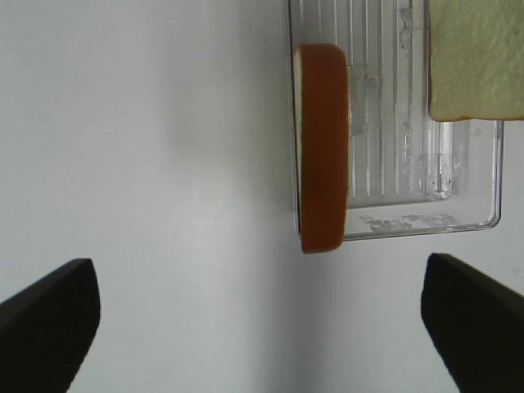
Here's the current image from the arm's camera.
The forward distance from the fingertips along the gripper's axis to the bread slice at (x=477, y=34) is 132 mm.
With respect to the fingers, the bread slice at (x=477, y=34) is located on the right.
